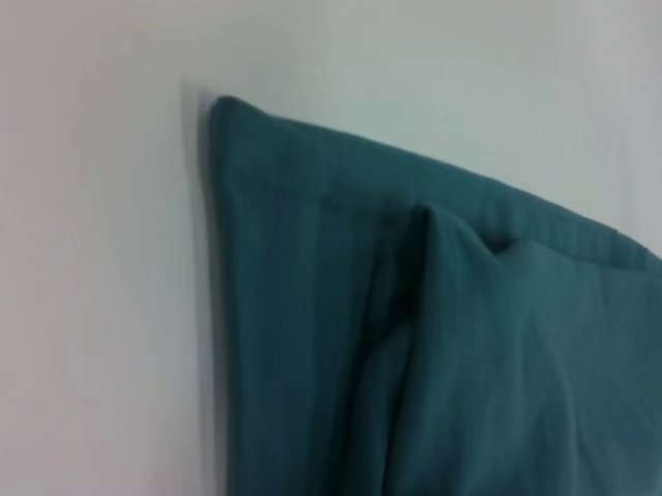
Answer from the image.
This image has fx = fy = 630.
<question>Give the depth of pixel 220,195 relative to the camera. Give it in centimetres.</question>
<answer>17.1 cm</answer>
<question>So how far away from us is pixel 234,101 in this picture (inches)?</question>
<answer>6.9 in</answer>
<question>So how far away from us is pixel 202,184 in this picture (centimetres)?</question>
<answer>16.8 cm</answer>
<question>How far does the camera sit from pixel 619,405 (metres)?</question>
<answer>0.343 m</answer>
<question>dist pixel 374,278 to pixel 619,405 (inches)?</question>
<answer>8.0 in</answer>
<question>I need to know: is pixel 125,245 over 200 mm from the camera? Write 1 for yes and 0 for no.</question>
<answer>0</answer>
